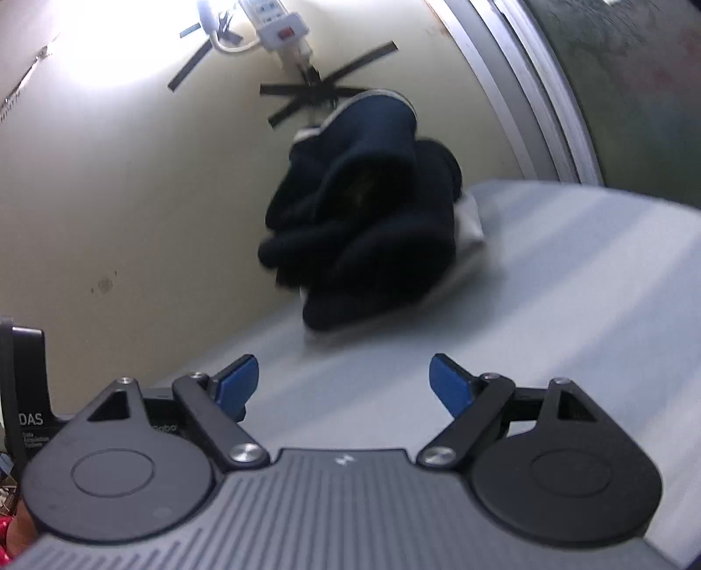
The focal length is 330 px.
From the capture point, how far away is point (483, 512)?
0.154 ft

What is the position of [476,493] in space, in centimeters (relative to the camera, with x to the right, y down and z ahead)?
(2.3, 3.4, 5.0)

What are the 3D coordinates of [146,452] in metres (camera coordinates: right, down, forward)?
(-0.045, 0.031, 0.054)

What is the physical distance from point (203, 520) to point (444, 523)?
4.2 centimetres

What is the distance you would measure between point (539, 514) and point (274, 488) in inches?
1.93

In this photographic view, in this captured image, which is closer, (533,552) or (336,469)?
(533,552)

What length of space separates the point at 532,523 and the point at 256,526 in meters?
0.047

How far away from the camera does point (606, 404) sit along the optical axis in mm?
114

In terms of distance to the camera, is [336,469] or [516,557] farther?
[336,469]

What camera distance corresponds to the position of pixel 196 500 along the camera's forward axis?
0.151ft

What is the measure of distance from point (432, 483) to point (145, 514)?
5.4cm

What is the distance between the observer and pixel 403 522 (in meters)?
0.046

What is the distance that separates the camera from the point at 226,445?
0.064 meters

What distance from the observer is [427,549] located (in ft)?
0.132

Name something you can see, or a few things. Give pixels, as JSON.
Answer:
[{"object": "power strip", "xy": [280, 22]}, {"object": "sweater", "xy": [373, 219]}]

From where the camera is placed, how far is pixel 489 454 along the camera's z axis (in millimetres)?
59

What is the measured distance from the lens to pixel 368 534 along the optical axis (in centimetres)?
4.4
